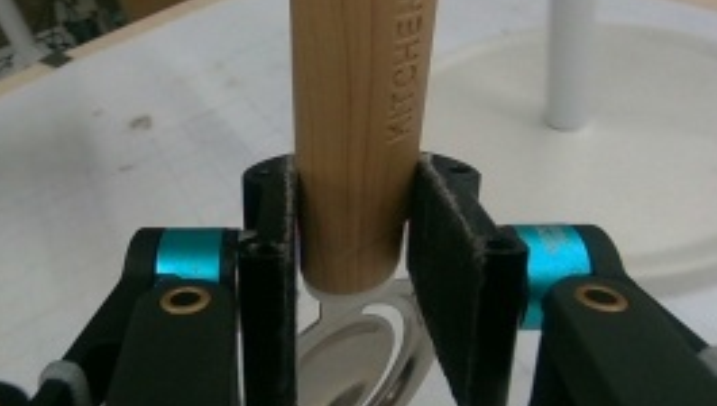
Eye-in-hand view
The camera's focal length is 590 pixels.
[INFO] less depth (the point at x=656, y=166 vs the point at x=274, y=139): the point at x=656, y=166
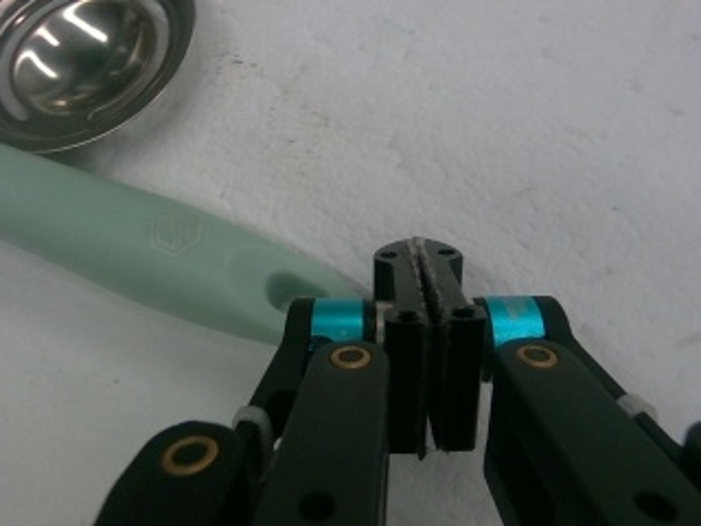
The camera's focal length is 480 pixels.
[INFO] less depth (the point at x=375, y=419 vs the point at x=428, y=496): the point at x=375, y=419
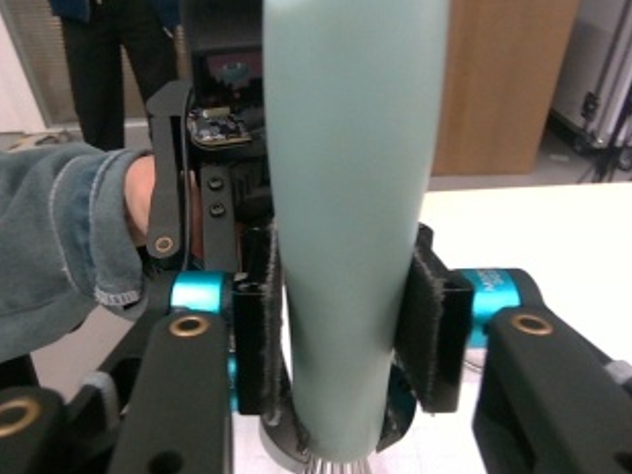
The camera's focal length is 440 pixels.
[INFO] less depth (the point at x=494, y=135 vs the point at x=108, y=399): the point at x=108, y=399
